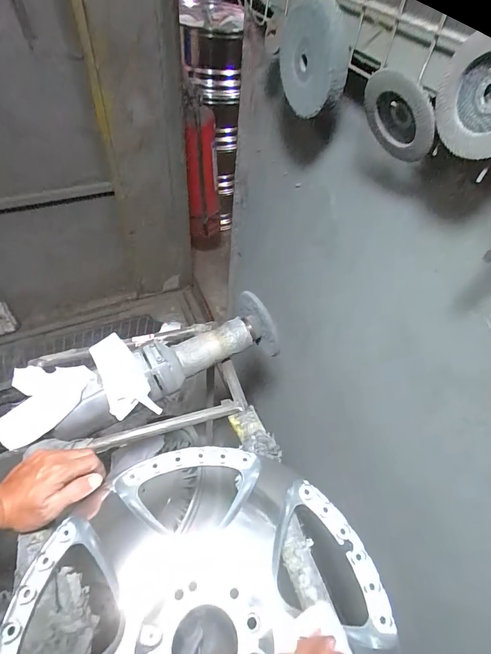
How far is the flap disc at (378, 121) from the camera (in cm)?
40.5
